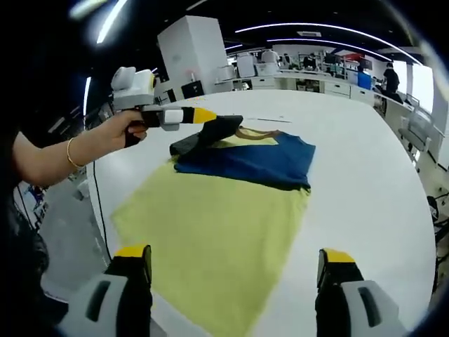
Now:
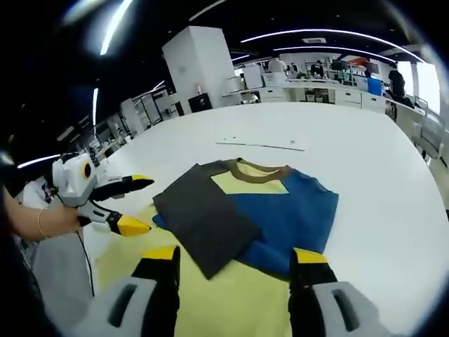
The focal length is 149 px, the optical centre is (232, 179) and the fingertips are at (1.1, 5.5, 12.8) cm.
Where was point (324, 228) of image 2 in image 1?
[304, 162]
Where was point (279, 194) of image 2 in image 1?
[272, 144]
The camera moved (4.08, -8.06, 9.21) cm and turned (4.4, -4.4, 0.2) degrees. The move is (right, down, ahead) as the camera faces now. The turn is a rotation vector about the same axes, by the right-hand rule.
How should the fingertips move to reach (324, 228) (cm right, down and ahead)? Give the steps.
Same point in image 1: (304, 162)
Lens distortion: too large to triangulate
Depth ≈ 16.2 cm
Right of the camera ≈ 12.3 cm
Down from the camera ≈ 6.5 cm
From the fingertips = (right, down, depth) - fingertips = (12.3, 6.5, 16.2) - (1.1, 5.5, 12.8) = (11.2, 1.0, 3.4) cm
Between the fingers? no
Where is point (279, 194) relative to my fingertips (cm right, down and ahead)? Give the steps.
Same point in image 1: (272, 144)
Lens distortion: too large to triangulate
Depth ≈ 23.9 cm
Right of the camera ≈ 8.0 cm
Down from the camera ≈ 2.4 cm
From the fingertips = (right, down, depth) - fingertips = (8.0, 2.4, 23.9) - (1.1, 5.5, 12.8) = (6.9, -3.1, 11.1) cm
Between the fingers? no
